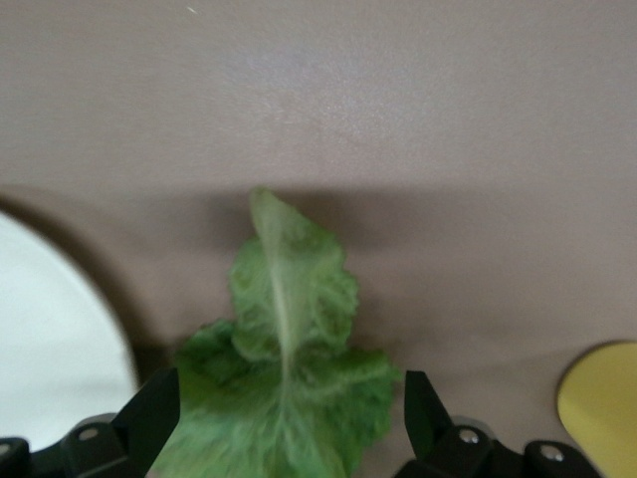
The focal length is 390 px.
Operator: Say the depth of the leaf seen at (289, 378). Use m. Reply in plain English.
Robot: In this image, the depth of the leaf seen at (289, 378) is roughly 0.176 m.
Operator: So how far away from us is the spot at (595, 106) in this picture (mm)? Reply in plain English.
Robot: In camera coordinates, the spot at (595, 106) has a depth of 172 mm.
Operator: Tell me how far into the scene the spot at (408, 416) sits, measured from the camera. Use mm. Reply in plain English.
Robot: The distance from the camera to the spot at (408, 416) is 141 mm.
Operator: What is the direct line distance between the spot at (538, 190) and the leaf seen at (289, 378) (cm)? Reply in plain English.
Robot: The leaf seen at (289, 378) lies at a distance from the spot at (538, 190) of about 14.5 cm.
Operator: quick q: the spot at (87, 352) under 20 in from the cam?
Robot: Yes
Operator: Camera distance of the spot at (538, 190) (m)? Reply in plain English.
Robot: The depth of the spot at (538, 190) is 0.179 m.
